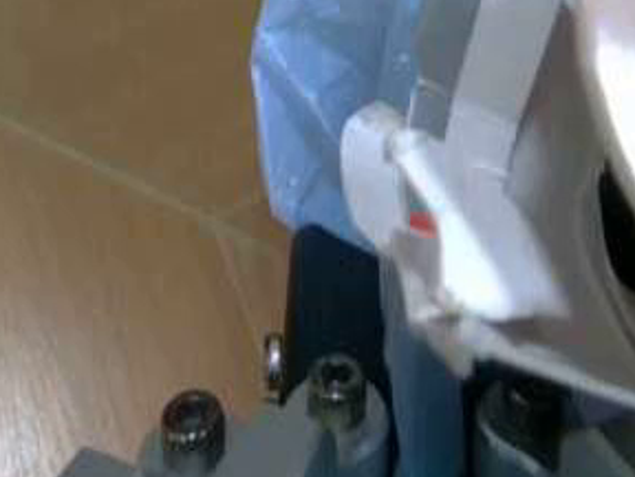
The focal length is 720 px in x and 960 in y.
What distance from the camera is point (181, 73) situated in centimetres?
38.3

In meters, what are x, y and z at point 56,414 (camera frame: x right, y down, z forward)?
(-0.117, 0.059, 0.324)

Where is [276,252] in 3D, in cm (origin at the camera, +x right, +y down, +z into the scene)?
(-2.1, 0.5, 36.9)

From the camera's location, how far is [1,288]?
1.095 ft

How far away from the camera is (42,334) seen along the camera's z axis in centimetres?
33.3

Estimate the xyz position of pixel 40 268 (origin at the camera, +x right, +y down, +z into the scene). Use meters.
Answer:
(-0.130, 0.010, 0.340)

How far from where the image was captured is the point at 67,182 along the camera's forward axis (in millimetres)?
354

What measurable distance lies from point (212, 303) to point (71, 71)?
0.117m

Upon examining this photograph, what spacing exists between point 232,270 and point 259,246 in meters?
0.017

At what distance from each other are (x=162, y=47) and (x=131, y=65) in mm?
18

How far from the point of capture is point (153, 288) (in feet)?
1.144

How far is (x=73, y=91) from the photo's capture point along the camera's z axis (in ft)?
1.206

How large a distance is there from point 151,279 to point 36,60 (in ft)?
0.348

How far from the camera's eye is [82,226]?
0.349 m

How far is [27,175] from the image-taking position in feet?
1.150

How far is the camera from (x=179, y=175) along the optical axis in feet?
1.204
